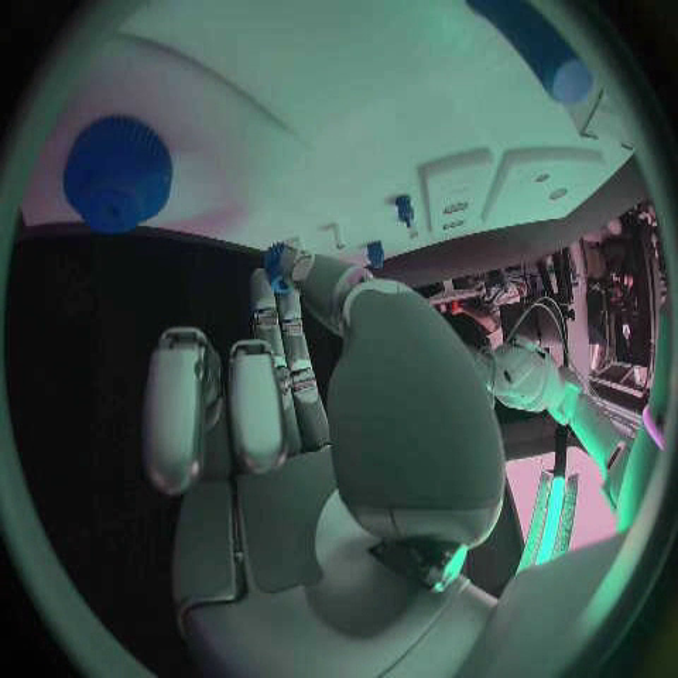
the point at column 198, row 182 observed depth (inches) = 3
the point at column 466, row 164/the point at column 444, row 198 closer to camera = point at column 466, row 164
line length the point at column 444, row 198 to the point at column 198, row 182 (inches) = 7
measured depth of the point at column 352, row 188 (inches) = 5
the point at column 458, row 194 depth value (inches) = 5
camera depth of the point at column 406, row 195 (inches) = 5
